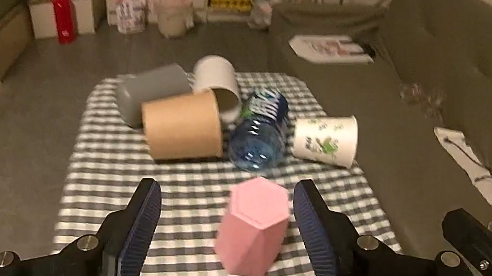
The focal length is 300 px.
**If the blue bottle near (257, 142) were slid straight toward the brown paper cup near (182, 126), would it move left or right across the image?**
left

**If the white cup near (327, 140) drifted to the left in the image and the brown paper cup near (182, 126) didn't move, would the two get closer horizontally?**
yes

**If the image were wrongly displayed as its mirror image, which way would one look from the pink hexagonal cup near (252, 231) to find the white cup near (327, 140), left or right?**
left

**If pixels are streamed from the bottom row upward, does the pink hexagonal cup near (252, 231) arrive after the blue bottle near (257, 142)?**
no

